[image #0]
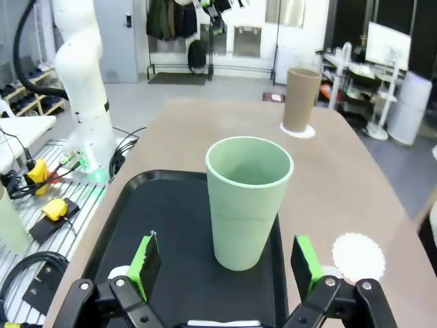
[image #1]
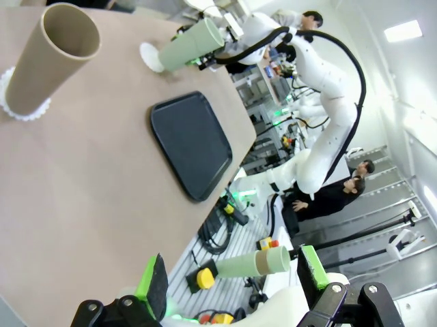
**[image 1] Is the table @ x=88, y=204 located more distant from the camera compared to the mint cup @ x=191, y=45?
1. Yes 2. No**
2

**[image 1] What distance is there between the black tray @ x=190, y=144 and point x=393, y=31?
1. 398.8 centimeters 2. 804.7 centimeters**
1

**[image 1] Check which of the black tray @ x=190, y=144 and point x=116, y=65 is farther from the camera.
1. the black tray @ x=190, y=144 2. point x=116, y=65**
1

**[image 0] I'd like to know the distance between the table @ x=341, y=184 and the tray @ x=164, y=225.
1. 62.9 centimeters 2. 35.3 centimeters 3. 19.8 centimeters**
2

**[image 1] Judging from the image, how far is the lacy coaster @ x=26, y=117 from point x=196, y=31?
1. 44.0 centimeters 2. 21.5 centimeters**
1

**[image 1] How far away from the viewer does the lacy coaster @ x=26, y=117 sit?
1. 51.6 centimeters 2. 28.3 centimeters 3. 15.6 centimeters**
2

